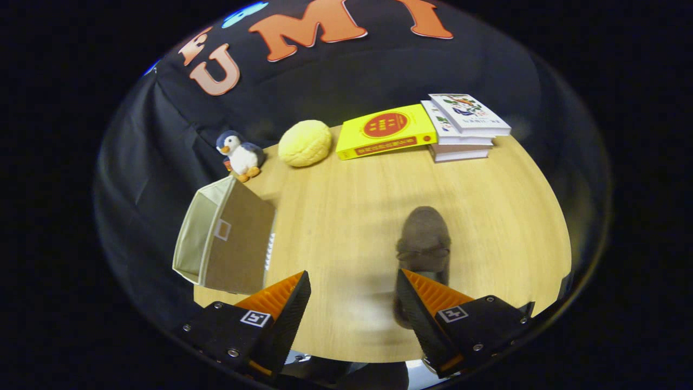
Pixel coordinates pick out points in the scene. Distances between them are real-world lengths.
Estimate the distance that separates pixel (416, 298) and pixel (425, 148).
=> It comes to 445 mm.
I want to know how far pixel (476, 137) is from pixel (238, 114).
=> That's roughly 984 mm.
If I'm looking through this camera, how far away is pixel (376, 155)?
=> 468 mm, roughly.
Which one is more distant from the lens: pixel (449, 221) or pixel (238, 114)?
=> Pixel (238, 114) is farther.
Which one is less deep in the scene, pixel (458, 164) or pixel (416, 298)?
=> Pixel (416, 298), it seems.
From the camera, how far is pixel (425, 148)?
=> 434 mm.
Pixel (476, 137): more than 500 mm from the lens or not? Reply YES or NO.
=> NO
